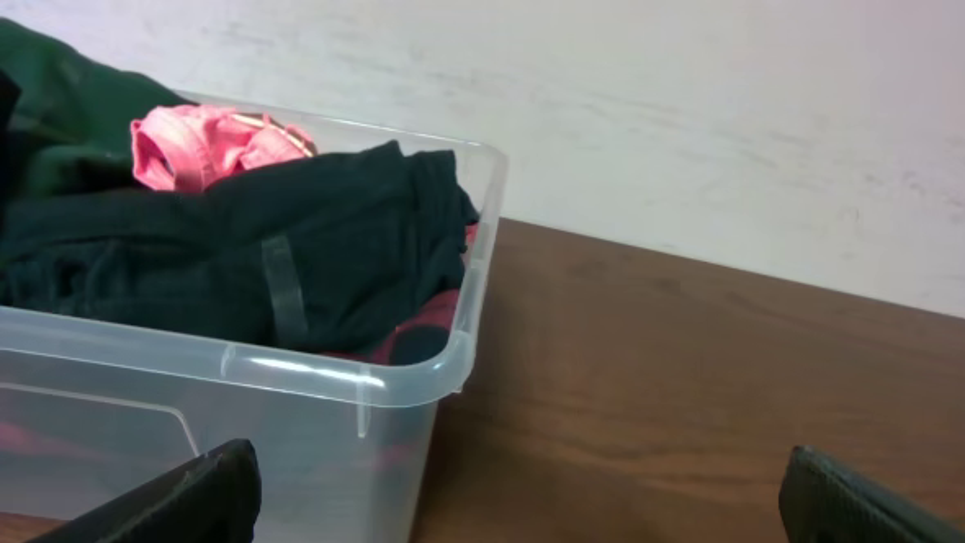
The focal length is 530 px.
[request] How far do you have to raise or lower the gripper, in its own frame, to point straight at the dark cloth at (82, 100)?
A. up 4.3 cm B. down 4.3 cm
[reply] A.
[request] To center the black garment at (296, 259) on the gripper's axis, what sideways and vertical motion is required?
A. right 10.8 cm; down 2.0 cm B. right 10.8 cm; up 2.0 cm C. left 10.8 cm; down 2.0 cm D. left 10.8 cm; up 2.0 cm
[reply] C.
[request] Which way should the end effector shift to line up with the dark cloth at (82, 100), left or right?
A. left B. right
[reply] A.
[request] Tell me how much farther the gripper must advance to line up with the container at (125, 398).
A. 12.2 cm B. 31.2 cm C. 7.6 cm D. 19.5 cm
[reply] C.
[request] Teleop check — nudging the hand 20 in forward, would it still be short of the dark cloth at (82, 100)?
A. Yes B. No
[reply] B.
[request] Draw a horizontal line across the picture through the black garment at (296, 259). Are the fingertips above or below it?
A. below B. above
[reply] A.
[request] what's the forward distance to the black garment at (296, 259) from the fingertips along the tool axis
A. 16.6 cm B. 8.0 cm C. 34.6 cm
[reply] A.
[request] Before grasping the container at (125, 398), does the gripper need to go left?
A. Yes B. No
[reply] A.
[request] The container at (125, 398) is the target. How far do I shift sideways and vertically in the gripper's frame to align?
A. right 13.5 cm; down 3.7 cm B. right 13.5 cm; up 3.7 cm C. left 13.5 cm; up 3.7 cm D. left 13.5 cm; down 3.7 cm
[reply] D.
